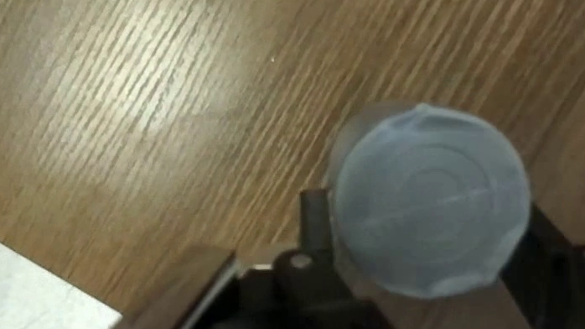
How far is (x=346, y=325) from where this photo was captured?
0.317 feet

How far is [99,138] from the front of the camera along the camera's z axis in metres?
0.204

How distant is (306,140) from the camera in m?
0.196

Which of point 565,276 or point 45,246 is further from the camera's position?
point 45,246

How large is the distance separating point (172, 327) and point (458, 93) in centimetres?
12.3

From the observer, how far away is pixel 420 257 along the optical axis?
5.29 inches

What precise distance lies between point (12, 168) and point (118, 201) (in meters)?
0.038

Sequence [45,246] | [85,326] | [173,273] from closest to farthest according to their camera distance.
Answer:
[173,273]
[45,246]
[85,326]

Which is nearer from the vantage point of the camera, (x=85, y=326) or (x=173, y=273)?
(x=173, y=273)

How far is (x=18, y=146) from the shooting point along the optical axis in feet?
0.680

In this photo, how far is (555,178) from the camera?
0.189 m

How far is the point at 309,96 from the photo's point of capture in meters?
0.195

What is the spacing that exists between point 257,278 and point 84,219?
0.338ft

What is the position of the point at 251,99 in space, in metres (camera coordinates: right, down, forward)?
(-0.013, -0.021, 0.197)

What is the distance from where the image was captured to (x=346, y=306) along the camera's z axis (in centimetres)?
10.1

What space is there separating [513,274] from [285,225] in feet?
0.244

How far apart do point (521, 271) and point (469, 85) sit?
63 millimetres

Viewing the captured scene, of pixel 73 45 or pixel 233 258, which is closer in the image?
pixel 233 258

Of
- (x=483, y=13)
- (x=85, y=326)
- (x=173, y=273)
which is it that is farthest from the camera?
(x=85, y=326)

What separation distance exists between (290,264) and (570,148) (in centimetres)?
11.1

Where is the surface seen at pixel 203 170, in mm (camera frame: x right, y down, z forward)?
(-29, 2, 202)

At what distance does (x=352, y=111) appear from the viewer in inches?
7.62

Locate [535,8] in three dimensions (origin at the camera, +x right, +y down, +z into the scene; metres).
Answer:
(0.074, -0.047, 0.184)
